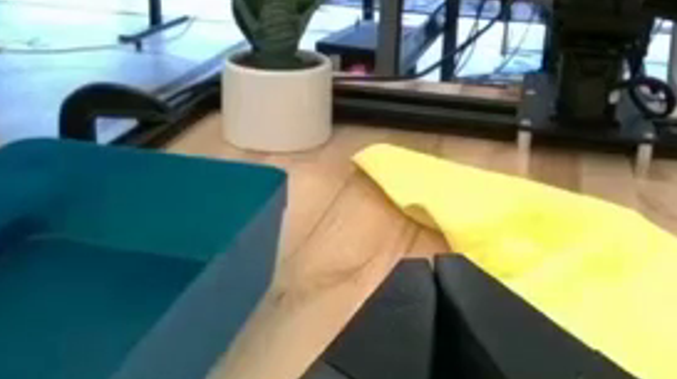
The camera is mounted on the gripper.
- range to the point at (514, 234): 51.3 centimetres.
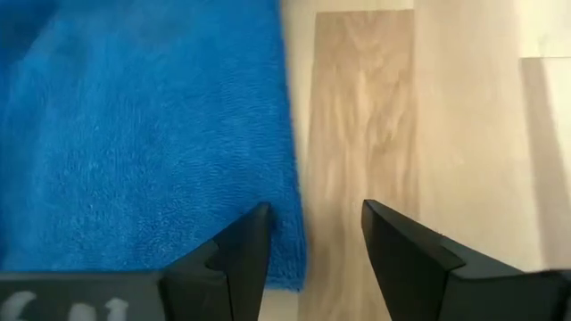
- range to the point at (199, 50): 14.6 centimetres.
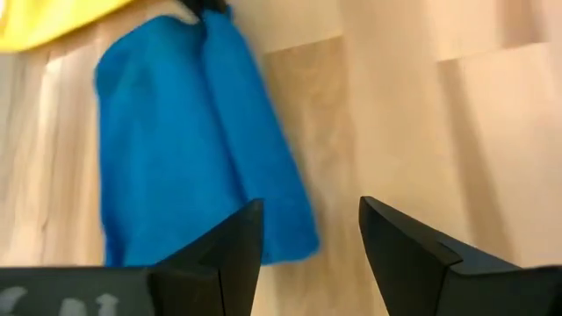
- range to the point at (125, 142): 17.7 centimetres.
